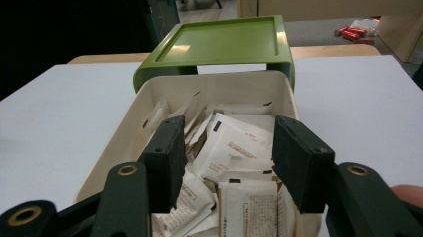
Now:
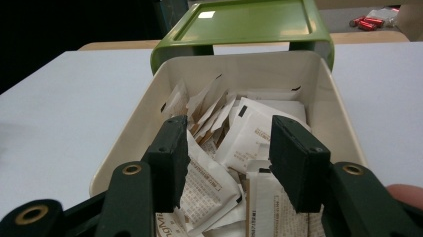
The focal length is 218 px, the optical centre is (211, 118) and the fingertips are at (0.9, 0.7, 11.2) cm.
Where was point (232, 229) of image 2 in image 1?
[207, 235]
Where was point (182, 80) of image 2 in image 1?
[164, 97]
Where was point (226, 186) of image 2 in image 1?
[201, 195]
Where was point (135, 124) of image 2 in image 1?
[118, 140]
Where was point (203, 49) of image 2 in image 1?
[183, 69]
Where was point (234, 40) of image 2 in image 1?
[210, 62]
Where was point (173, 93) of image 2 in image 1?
[155, 109]
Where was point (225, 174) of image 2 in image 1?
[200, 184]
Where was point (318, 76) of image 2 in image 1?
[284, 93]
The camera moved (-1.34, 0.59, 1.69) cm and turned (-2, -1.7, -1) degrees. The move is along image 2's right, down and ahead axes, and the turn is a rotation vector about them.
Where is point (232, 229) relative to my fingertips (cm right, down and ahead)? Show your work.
Same point in image 1: (207, 235)
Lens distortion: small
With the camera's turn undone = (207, 235) rotated by (2, 1.7, 1) degrees = (212, 225)
Disparity in x = 212 - 232 = -20 px
Pixels from centre = 212 - 211 = 1 px
Depth = (focal length * move right - pixels from centre * move ahead) / disparity = (218 * (-1.34) - 1 * 1.69) / (-20) = (-292.12 - 1.69) / (-20) = -293.81 / (-20) = 14.7 cm
Right of the camera = (x - centre x) * depth / focal length = (232 - 211) * 14.7 / 218 = 1.4 cm
Down from the camera = (y - centre y) * depth / focal length = (229 - 118) * 14.7 / 218 = 7.5 cm
Offset = (right, down, depth) - fingertips = (1.4, 7.5, 14.7) - (0.9, 0.7, 11.2) = (0.5, 6.8, 3.5) cm
Would closing now pinch that exact spot? no
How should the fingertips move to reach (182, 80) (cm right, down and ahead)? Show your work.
Same point in image 1: (164, 97)
Lens distortion: small
With the camera's turn undone = (164, 97) rotated by (2, 1.7, 1) degrees = (171, 89)
Disparity in x = 171 - 182 = -11 px
Pixels from centre = 171 - 211 = -40 px
Depth = (focal length * move right - pixels from centre * move ahead) / disparity = (218 * (-1.34) - (-40) * 1.69) / (-11) = (-292.12 - (-67.6)) / (-11) = -224.52 / (-11) = 20.4 cm
Right of the camera = (x - centre x) * depth / focal length = (182 - 211) * 20.4 / 218 = -2.7 cm
Down from the camera = (y - centre y) * depth / focal length = (80 - 118) * 20.4 / 218 = -3.6 cm
Offset = (right, down, depth) - fingertips = (-2.7, -3.6, 20.4) - (0.9, 0.7, 11.2) = (-3.6, -4.3, 9.2) cm
Would closing now pinch that exact spot? no
